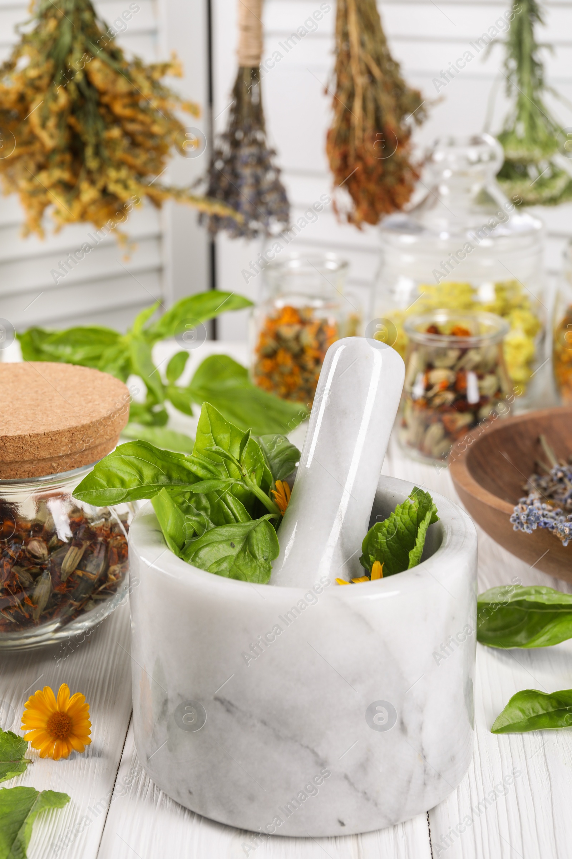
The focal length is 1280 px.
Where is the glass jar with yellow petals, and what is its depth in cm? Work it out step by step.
Location: (467, 258)
Opposite edges: (430, 149), (521, 407)
Size in the image = √((521 − 430)² + (407 − 149)²) = 274 px
Actual size ≈ 16.5 cm
Distance from the camera = focal length × actual size ÷ size in the image = 1280 × 16.5 ÷ 274 = 77.1 cm
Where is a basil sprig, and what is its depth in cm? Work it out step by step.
Location: (139, 362)
Opposite edges: (28, 328), (306, 411)
Size in the image = √((306 − 28)² + (411 − 328)²) = 290 px
Actual size ≈ 16.3 cm
Distance from the camera = focal length × actual size ÷ size in the image = 1280 × 16.3 ÷ 290 = 71.9 cm
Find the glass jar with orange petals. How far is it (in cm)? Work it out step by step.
Location: (300, 324)
Opposite edges: (276, 394), (324, 255)
Size in the image = √((324 − 276)² + (394 − 255)²) = 147 px
Actual size ≈ 8.9 cm
Distance from the camera = focal length × actual size ÷ size in the image = 1280 × 8.9 ÷ 147 = 77.5 cm
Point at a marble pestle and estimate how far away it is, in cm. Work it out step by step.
Location: (340, 464)
Opposite edges: (307, 586), (374, 340)
Size in the image = √((374 − 307)² + (586 − 340)²) = 255 px
Actual size ≈ 10.2 cm
Distance from the camera = focal length × actual size ÷ size in the image = 1280 × 10.2 ÷ 255 = 51.2 cm
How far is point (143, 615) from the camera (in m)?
0.490
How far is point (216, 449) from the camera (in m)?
0.511
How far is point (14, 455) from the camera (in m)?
0.512
